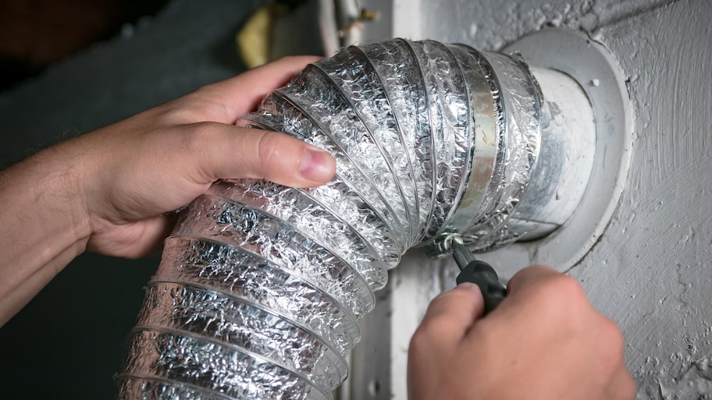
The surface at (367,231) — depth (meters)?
0.395m
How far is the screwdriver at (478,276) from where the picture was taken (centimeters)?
39.6cm
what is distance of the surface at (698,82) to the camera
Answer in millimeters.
411mm
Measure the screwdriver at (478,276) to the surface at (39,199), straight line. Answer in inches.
10.8in
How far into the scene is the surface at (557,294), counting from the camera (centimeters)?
34.8cm
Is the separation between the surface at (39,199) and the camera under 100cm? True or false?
true
